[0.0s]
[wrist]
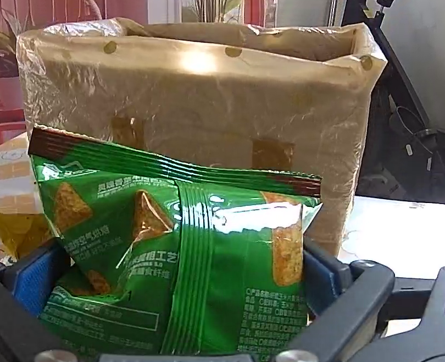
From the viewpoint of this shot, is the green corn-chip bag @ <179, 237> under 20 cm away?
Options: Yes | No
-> Yes
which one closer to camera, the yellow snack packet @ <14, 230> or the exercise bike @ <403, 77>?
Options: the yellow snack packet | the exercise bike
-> the yellow snack packet
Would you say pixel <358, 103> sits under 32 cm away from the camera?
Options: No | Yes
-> Yes
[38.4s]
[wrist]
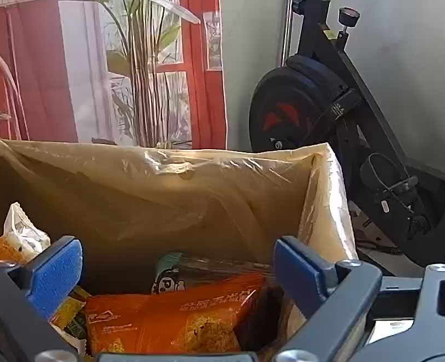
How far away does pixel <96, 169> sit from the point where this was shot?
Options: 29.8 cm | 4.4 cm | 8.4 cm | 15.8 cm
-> 29.8 cm
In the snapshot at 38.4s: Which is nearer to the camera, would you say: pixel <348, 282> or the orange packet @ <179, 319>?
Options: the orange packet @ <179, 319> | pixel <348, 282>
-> pixel <348, 282>
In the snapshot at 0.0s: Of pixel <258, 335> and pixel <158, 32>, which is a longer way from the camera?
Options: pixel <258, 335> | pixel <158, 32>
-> pixel <158, 32>
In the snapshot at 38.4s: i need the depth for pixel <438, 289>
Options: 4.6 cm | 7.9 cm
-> 7.9 cm
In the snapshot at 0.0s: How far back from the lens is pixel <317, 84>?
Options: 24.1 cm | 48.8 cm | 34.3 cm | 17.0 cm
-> 24.1 cm
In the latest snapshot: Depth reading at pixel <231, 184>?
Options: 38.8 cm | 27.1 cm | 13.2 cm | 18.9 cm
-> 27.1 cm
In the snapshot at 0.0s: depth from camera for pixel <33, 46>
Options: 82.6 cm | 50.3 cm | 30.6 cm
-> 30.6 cm
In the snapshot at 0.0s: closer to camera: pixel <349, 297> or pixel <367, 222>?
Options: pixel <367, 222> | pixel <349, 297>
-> pixel <349, 297>
